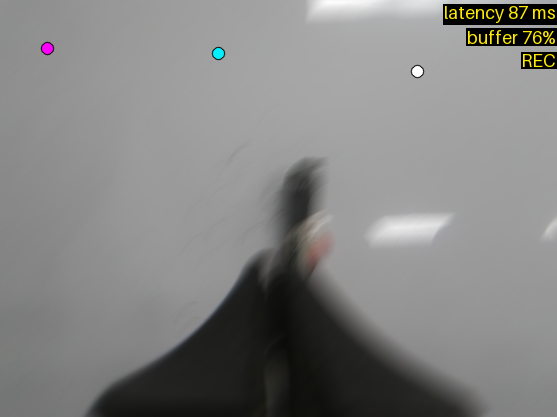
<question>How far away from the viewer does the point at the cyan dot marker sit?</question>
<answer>The z-distance from the camera to the point at the cyan dot marker is 37.8 cm.</answer>
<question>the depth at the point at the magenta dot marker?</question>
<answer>Along the camera's viewing axis, the point at the magenta dot marker is 37.9 cm out.</answer>
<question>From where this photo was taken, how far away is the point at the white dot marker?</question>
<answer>The estimated depth of the point at the white dot marker from the camera is 37.6 cm.</answer>
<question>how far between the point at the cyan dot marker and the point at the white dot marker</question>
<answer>Between the point at the cyan dot marker and the point at the white dot marker, the distance is 17.6 cm.</answer>
